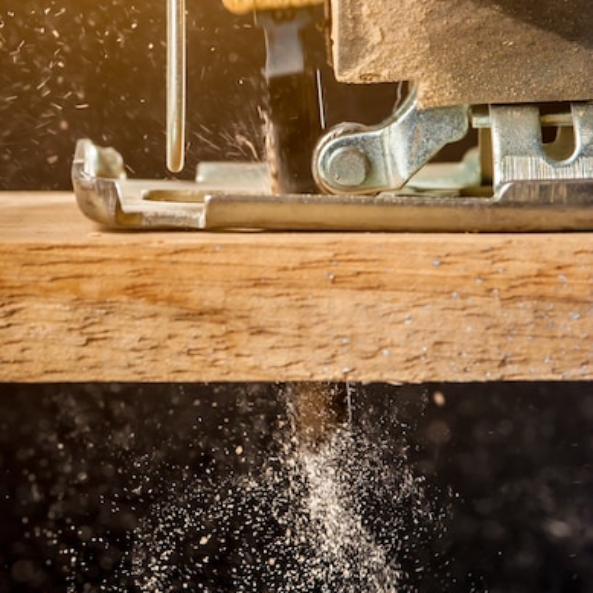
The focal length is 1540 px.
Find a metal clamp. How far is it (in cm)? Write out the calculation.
Pixel: (386, 148)
Edge pixels: (314, 176), (468, 115)
Span in pixels = √((468 - 314)² + (176 - 115)²) = 166 px
True span ≈ 2.3 cm
Depth = focal length × true span / span in pixels = 1540 × 2.3 / 166 = 21.3 cm
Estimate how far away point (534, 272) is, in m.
0.200
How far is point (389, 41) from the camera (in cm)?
21.4
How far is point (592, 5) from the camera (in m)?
0.210
